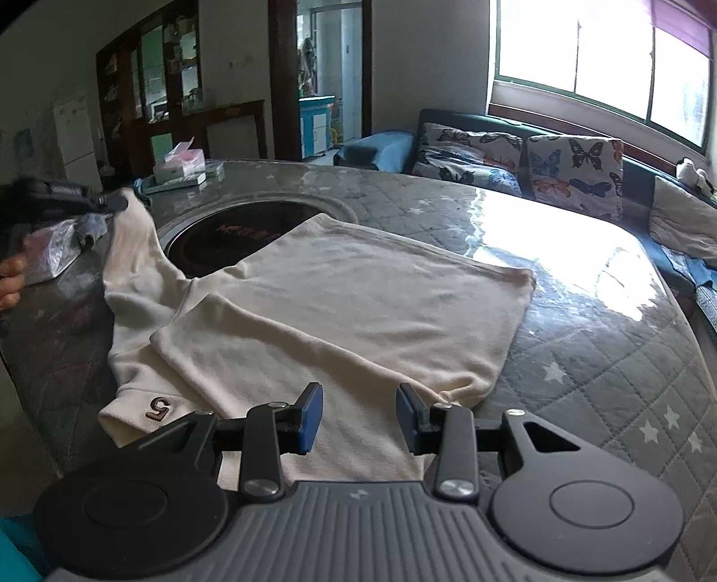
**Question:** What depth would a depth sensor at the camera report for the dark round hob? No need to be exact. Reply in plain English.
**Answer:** The dark round hob appears at a camera distance of 423 mm.

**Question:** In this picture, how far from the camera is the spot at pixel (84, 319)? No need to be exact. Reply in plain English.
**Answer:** The spot at pixel (84, 319) sits 279 mm from the camera.

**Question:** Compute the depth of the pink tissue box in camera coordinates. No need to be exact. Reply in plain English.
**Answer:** Along the camera's viewing axis, the pink tissue box is 652 mm out.

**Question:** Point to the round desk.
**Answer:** (582, 358)

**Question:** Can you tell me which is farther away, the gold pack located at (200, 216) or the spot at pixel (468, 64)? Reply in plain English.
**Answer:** I can't answer that: there isn't a gold pack in the photo.

